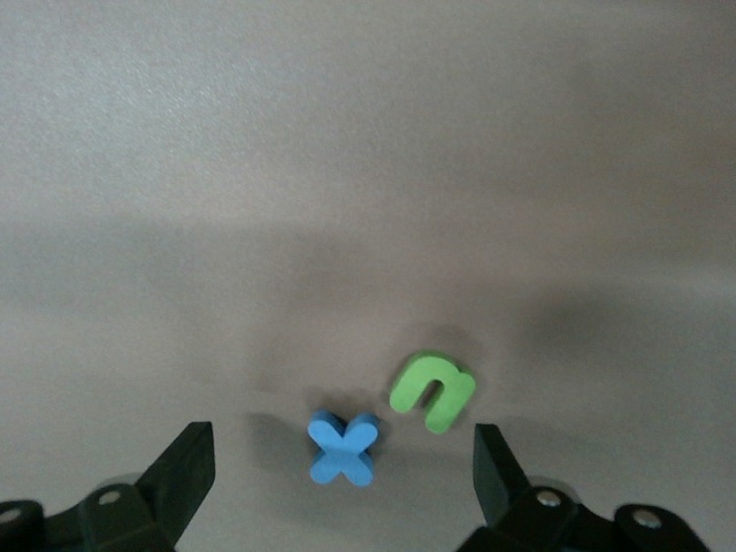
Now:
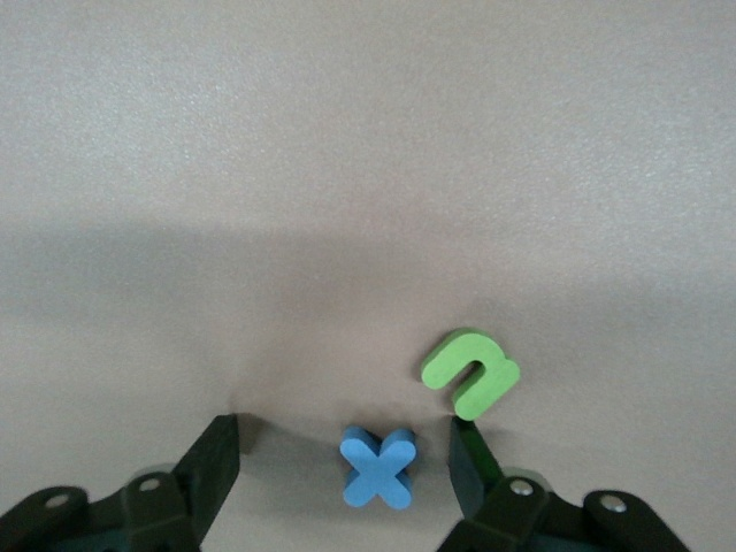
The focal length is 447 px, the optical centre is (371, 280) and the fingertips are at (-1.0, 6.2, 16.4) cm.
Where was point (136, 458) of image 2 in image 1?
[116, 437]
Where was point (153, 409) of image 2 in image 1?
[134, 391]
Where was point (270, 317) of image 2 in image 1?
[247, 308]
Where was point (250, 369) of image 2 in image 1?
[226, 355]
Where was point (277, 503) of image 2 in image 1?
[249, 480]
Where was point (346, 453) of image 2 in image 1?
[313, 434]
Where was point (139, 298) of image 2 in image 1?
[123, 286]
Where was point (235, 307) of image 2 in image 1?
[213, 297]
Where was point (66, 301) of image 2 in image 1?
[52, 288]
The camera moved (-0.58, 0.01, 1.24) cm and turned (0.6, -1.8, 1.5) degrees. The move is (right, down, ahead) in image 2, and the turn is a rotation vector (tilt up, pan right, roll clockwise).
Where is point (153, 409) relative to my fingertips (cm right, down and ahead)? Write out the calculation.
In image 1: (134, 391)
Lens distortion: small
With the camera's turn undone = (134, 391) rotated by (-0.6, 1.8, -1.5) degrees = (154, 400)
Disparity in y = 400 − 409 = -9 px, too small to triangulate
Depth ≈ 15.3 cm
Right of the camera = (x − centre x) × depth / focal length = (153 − 371) × 15.3 / 447 = -7.5 cm
Down from the camera = (y − centre y) × depth / focal length = (409 − 280) × 15.3 / 447 = 4.4 cm
From the fingertips = (right, down, depth) − fingertips = (-7.5, 4.4, 15.3) − (-1.0, 6.2, 16.4) = (-6.5, -1.8, -1.1) cm
Would the fingertips close on that exact spot? no
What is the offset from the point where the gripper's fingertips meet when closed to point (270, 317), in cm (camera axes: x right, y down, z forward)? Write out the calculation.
In image 1: (247, 308)
Lens distortion: small
With the camera's turn undone = (247, 308) rotated by (-0.6, 1.8, -1.5) degrees = (263, 315)
Disparity in x = 263 − 270 = -7 px, too small to triangulate
Depth ≈ 14.5 cm
Right of the camera = (x − centre x) × depth / focal length = (270 − 371) × 14.5 / 447 = -3.3 cm
Down from the camera = (y − centre y) × depth / focal length = (317 − 280) × 14.5 / 447 = 1.2 cm
From the fingertips = (right, down, depth) − fingertips = (-3.3, 1.2, 14.5) − (-1.0, 6.2, 16.4) = (-2.3, -5.0, -1.9) cm
Would the fingertips close on that exact spot? no
